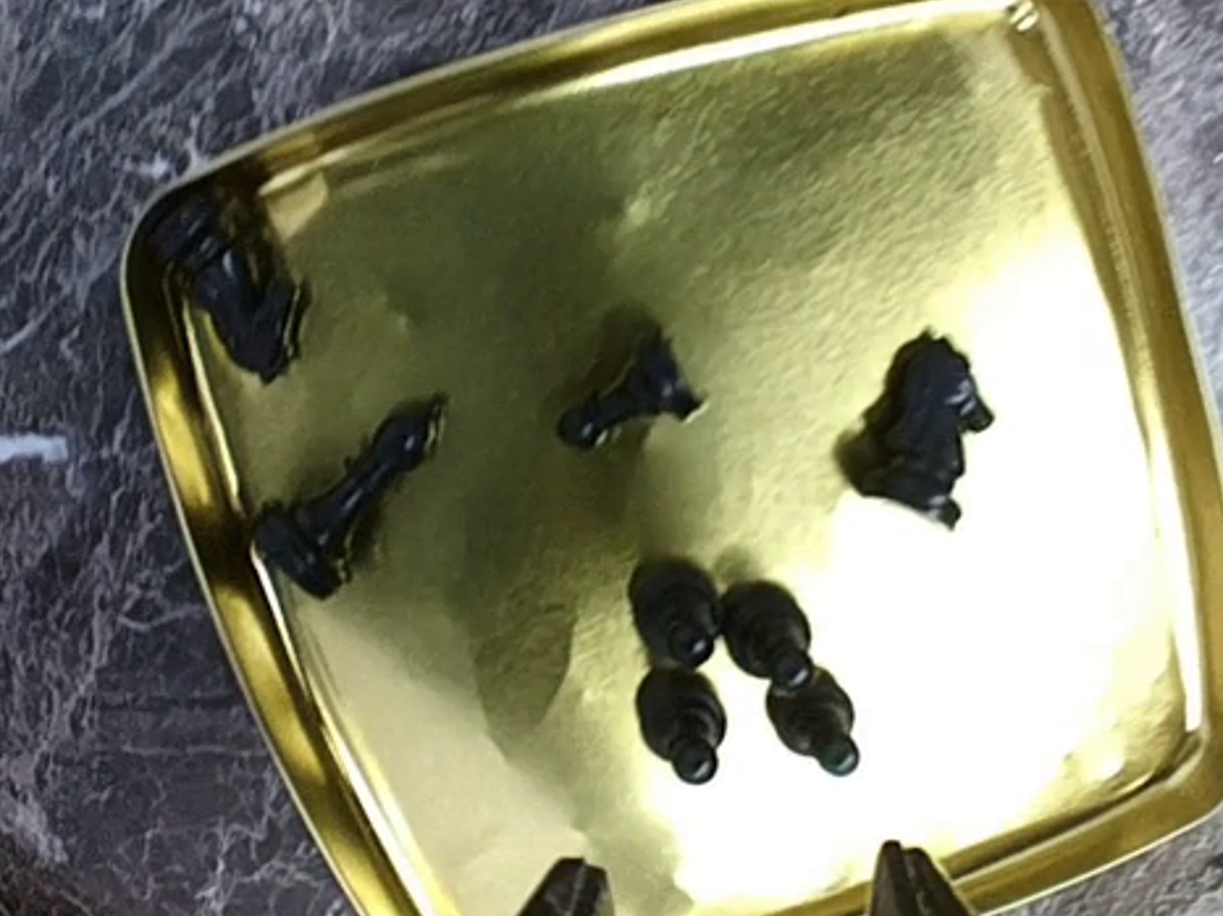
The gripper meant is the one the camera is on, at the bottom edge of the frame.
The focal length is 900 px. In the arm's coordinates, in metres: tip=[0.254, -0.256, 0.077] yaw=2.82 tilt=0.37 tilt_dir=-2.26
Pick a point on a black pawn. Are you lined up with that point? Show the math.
Black pawn: pixel (683, 725)
Where the gripper would land: (698, 719)
Gap right in the image: about -0.003 m
Gap up in the image: about -0.002 m
Image right, in the arm's axes = (cos(yaw), sin(yaw)) = (cos(2.82), sin(2.82)) = (-0.949, 0.316)
Image up, in the arm's axes = (-sin(yaw), cos(yaw)) = (-0.316, -0.949)
Move = gap right * image right + gap up * image up = -0.003 * (-0.949, 0.316) + (-0.002) * (-0.316, -0.949) = (0.003, 0.001) m
Target = tip + move = (0.254, -0.256) + (0.003, 0.001) = (0.257, -0.255) m
Distance to move = sqrt(0.003^2 + 0.001^2) = 0.003 m
Lined up (within 0.02 m)? 0.003 < 0.02, so yes
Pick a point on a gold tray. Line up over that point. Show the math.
Gold tray: pixel (812, 169)
Where the gripper would land: (698, 719)
Gap right in the image: about 0.022 m
Gap up in the image: about 0.091 m
Image right, in the arm's axes = (cos(yaw), sin(yaw)) = (cos(2.82), sin(2.82)) = (-0.949, 0.316)
Image up, in the arm's axes = (-sin(yaw), cos(yaw)) = (-0.316, -0.949)
Move = gap right * image right + gap up * image up = 0.022 * (-0.949, 0.316) + 0.091 * (-0.316, -0.949) = (-0.050, -0.079) m
Target = tip + move = (0.254, -0.256) + (-0.050, -0.079) = (0.204, -0.335) m
Distance to move = sqrt((-0.050)^2 + (-0.079)^2) = 0.093 m
Lined up before the move (within 0.02 m)? 0.093 >= 0.02, so no
